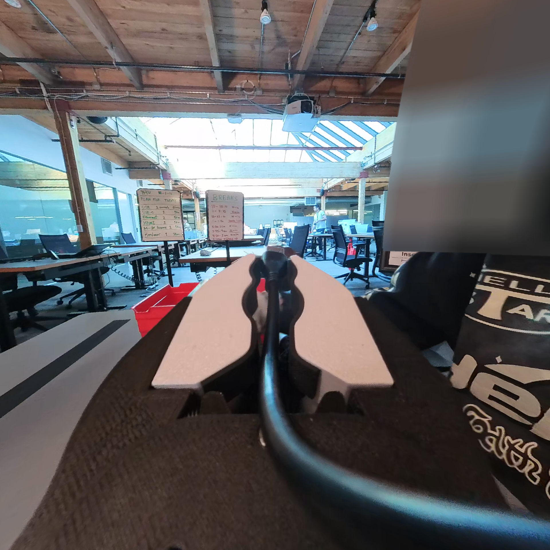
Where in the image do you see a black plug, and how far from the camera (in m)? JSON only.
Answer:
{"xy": [273, 263], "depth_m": 0.131}

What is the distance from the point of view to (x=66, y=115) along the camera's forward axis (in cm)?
358.2

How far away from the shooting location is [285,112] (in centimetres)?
343.4

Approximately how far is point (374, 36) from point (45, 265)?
14.960ft

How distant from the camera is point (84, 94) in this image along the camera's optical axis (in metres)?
3.464

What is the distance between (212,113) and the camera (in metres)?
3.806

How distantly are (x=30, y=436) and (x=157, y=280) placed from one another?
4.864 meters

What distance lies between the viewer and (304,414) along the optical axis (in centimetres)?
5.3

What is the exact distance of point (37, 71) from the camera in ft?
10.407

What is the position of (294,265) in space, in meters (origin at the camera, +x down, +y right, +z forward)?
(-0.005, 0.010, 0.114)

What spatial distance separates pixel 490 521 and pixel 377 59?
499.6cm

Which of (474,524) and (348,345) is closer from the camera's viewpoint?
(474,524)

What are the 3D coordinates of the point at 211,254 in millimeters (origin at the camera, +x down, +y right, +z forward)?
(-189, -579, 2095)

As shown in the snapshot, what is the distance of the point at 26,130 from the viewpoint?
433.2 cm

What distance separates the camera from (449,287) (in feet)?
1.113

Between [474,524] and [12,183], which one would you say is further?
[12,183]

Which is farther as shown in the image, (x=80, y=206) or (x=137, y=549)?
(x=80, y=206)

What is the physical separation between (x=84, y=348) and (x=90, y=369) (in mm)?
115
